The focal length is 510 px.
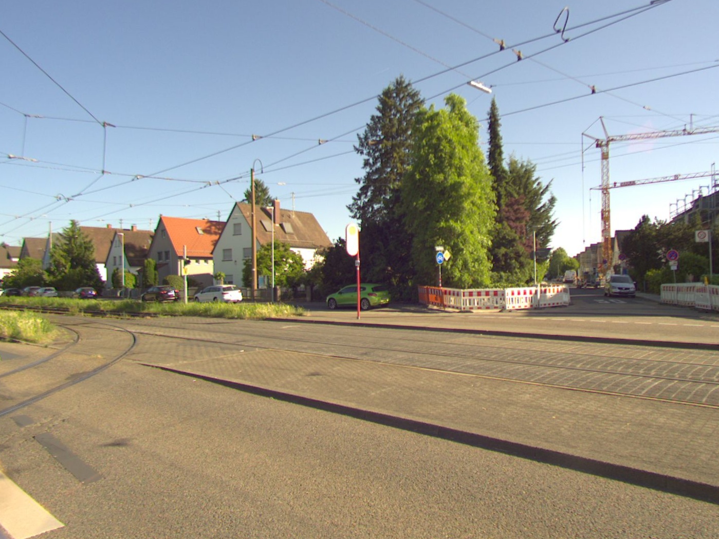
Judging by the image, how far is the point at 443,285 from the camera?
28.9m

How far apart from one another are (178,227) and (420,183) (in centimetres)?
4685

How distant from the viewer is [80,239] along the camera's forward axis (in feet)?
259

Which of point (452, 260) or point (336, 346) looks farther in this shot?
point (452, 260)

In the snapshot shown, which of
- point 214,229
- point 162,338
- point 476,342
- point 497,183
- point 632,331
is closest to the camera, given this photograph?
point 476,342

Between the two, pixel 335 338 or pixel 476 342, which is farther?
pixel 335 338

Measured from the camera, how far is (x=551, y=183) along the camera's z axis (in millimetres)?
46975

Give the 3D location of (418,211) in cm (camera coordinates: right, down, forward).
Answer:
(337, -317, 2902)

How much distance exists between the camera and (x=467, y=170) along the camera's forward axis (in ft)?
93.9

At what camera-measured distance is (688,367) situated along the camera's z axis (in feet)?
25.1

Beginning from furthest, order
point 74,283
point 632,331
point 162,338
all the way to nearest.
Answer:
point 74,283 > point 162,338 > point 632,331

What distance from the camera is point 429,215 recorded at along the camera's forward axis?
28281 mm

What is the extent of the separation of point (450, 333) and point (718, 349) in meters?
6.21

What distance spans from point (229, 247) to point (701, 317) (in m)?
47.2

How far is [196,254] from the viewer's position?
213 feet

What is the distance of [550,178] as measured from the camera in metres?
46.9

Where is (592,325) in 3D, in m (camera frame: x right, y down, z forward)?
(7.01, 1.64, 15.03)

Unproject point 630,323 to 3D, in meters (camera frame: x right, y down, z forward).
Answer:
(8.31, 1.62, 15.18)

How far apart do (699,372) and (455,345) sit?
4.99 meters

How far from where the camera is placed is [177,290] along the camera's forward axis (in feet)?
174

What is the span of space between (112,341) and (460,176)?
1914cm

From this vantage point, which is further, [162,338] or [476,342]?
[162,338]

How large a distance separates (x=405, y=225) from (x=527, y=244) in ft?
26.4
